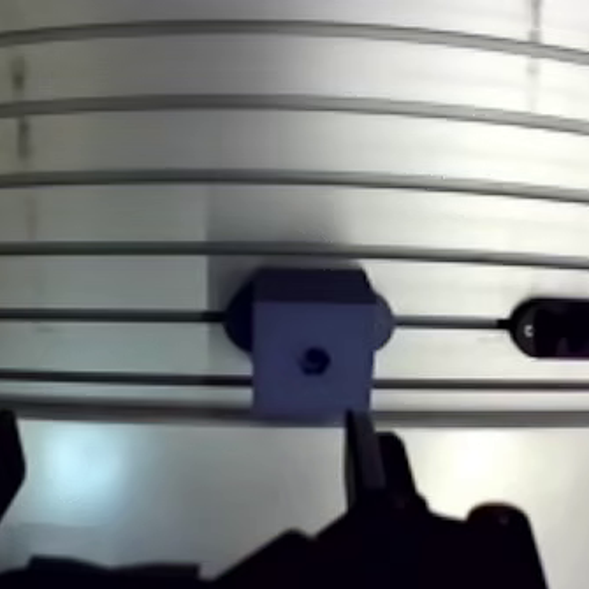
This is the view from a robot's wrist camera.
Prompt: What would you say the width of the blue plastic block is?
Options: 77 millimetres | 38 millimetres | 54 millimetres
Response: 77 millimetres

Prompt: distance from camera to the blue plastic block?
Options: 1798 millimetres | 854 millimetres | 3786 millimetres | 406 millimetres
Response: 406 millimetres

